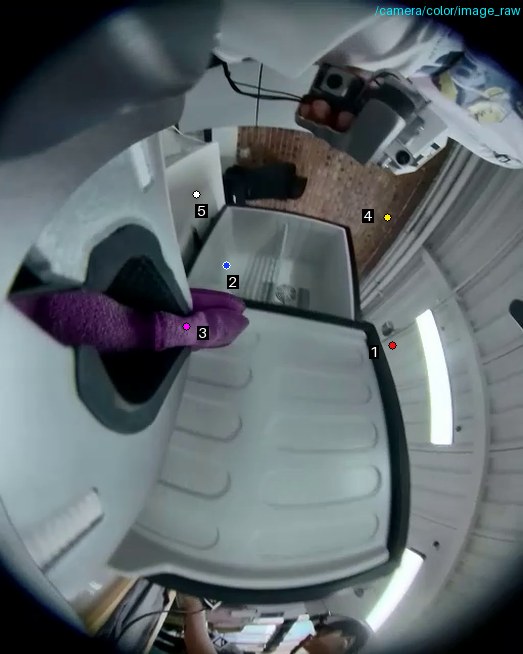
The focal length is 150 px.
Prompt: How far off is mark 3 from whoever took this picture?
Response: about 9.7 cm

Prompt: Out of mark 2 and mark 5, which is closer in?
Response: mark 5

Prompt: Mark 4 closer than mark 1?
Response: yes

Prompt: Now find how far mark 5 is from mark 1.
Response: about 246.1 cm

